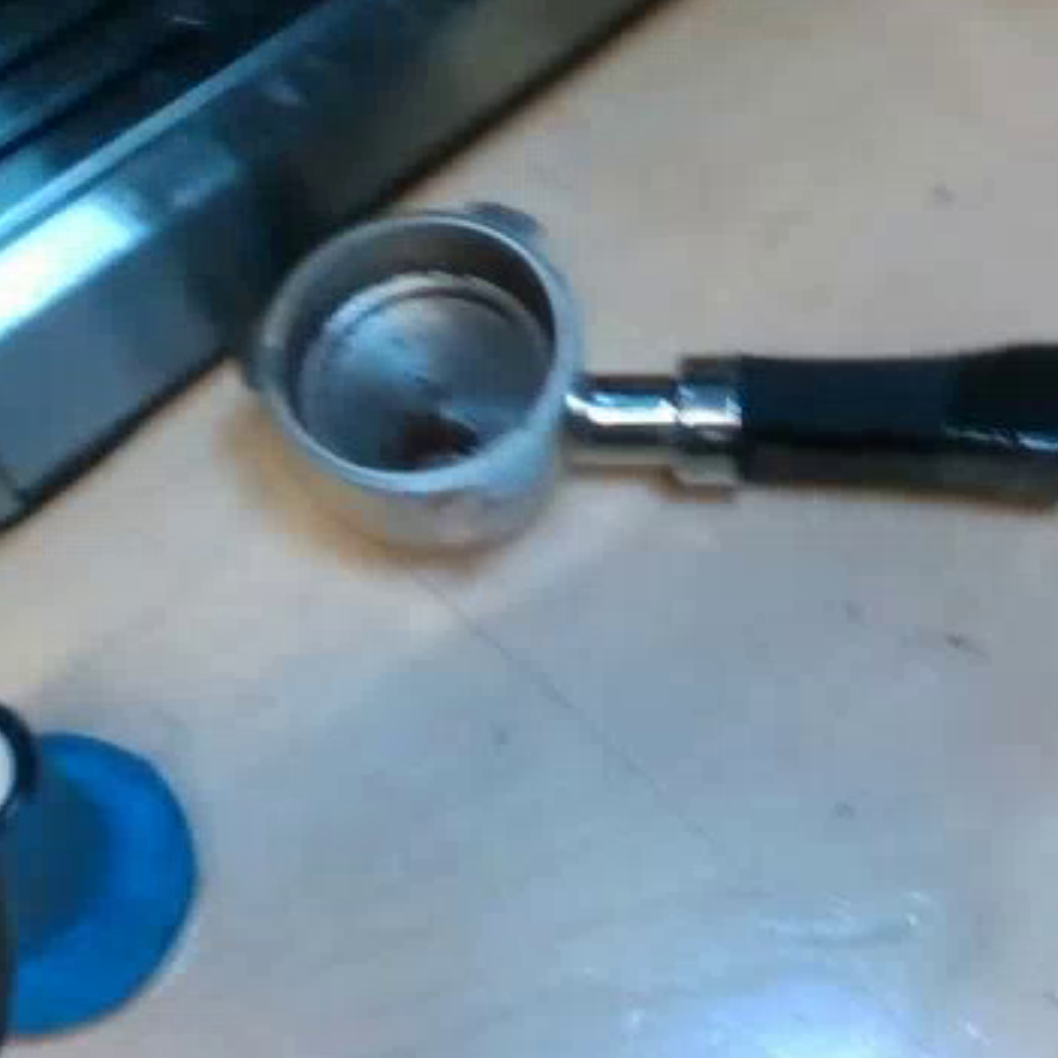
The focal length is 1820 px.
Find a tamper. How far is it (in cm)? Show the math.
Position in the image: (110, 875)
Edge pixels: (51, 735), (119, 1007)
Size in the image = √((119 − 51)² + (1007 − 735)²) = 280 px
True size ≈ 4.7 cm
Depth = focal length × true size ÷ size in the image = 1820 × 4.7 ÷ 280 = 30.6 cm
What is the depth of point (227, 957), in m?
0.32
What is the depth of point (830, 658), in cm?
35.2
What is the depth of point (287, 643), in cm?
34.7
